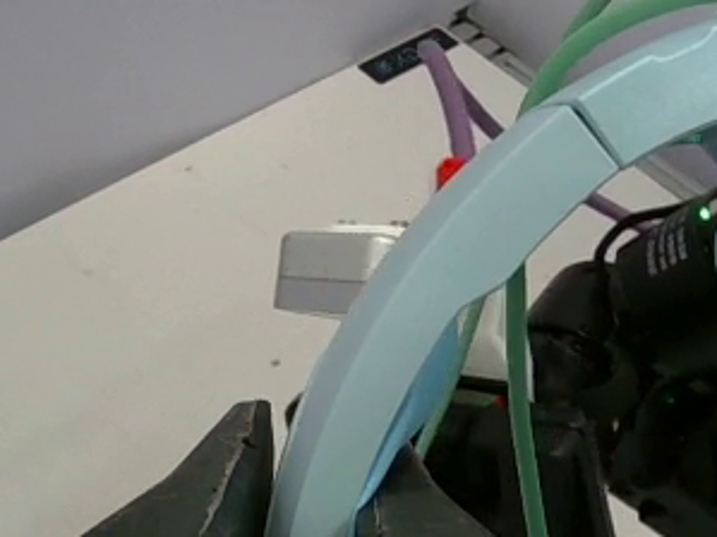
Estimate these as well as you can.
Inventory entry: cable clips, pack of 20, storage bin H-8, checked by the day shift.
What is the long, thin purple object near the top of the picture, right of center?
A purple cable or tube
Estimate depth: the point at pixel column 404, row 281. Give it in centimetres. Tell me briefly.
10.5 centimeters, roughly.
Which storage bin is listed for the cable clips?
H-8
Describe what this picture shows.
A close-up wrist-camera view shows dark gripper fingers at a pale blue curved band, with green and purple cables, a small silver-grey box and black equipment over an off-white surface.
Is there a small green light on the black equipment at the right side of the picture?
Yes, a small green light
